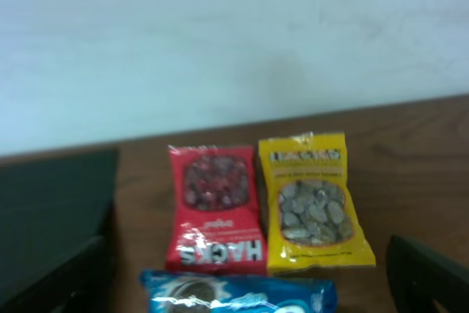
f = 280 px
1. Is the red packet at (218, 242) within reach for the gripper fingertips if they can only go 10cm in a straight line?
nope
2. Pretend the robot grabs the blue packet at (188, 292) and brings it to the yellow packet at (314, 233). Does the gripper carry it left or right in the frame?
right
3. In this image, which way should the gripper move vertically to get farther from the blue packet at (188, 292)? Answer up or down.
up
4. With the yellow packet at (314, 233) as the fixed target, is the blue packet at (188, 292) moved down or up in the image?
up
